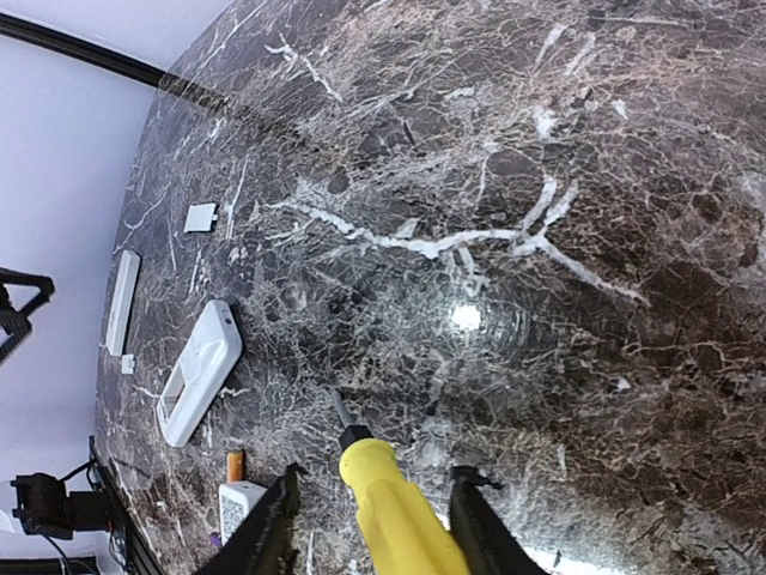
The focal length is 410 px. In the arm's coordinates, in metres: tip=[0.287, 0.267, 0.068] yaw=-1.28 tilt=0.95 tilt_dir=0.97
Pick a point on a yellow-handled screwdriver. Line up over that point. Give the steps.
Yellow-handled screwdriver: at (408, 539)
Going straight down, the gripper lands at: (373, 496)
Gap right in the picture ≈ 0.016 m
Gap up in the picture ≈ -0.007 m
Picture right, in the arm's axes = (cos(yaw), sin(yaw)) = (cos(-1.28), sin(-1.28)) = (0.287, -0.958)
Picture up, in the arm's axes = (-sin(yaw), cos(yaw)) = (0.958, 0.287)
Move = gap right * picture right + gap up * picture up = 0.016 * (0.287, -0.958) + (-0.007) * (0.958, 0.287) = (-0.002, -0.017) m
Goal = tip + move = (0.287, 0.267) + (-0.002, -0.017) = (0.285, 0.250) m
Distance to move = sqrt((-0.002)^2 + (-0.017)^2) = 0.017 m
Lined up already (within 0.02 m)? 0.017 < 0.02, so yes
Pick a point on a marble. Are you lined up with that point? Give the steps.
Marble: at (493, 204)
Going straight down, the gripper lands at: (373, 496)
Gap right in the picture ≈ 0.011 m
Gap up in the picture ≈ 0.096 m
Picture right, in the arm's axes = (cos(yaw), sin(yaw)) = (cos(-1.28), sin(-1.28)) = (0.287, -0.958)
Picture up, in the arm's axes = (-sin(yaw), cos(yaw)) = (0.958, 0.287)
Move = gap right * picture right + gap up * picture up = 0.011 * (0.287, -0.958) + 0.096 * (0.958, 0.287) = (0.095, 0.017) m
Goal = tip + move = (0.287, 0.267) + (0.095, 0.017) = (0.382, 0.284) m
Distance to move = sqrt(0.095^2 + 0.017^2) = 0.097 m
Lined up (within 0.02 m)? 0.097 >= 0.02, so no
